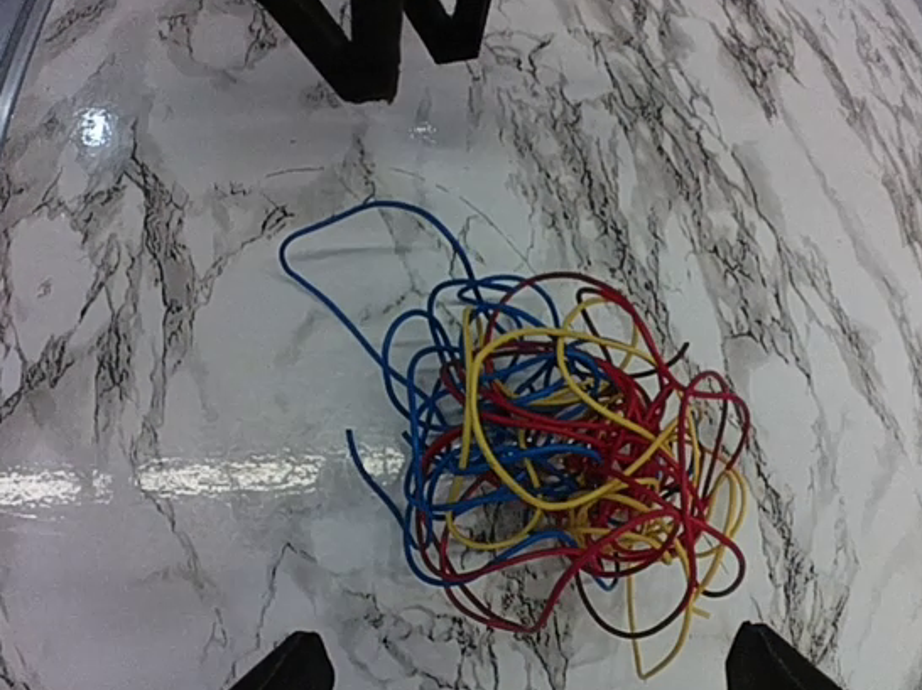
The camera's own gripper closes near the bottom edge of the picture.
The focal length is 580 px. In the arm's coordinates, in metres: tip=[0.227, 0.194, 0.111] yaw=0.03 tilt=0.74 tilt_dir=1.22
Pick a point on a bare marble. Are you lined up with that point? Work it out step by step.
Bare marble: at (748, 147)
Spot straight below the gripper: (435, 589)
Offset right in the picture ≈ 0.157 m
Offset up in the picture ≈ 0.206 m
Picture right, in the arm's axes = (cos(yaw), sin(yaw)) = (cos(0.03), sin(0.03)) = (1.000, 0.030)
Picture up, in the arm's axes = (-sin(yaw), cos(yaw)) = (-0.030, 1.000)
Move = offset right * picture right + offset up * picture up = 0.157 * (1.000, 0.030) + 0.206 * (-0.030, 1.000) = (0.151, 0.211) m
Goal = tip + move = (0.227, 0.194) + (0.151, 0.211) = (0.378, 0.405) m
Distance to move = sqrt(0.151^2 + 0.211^2) = 0.259 m
Lined up (within 0.02 m)? 0.259 >= 0.02, so no
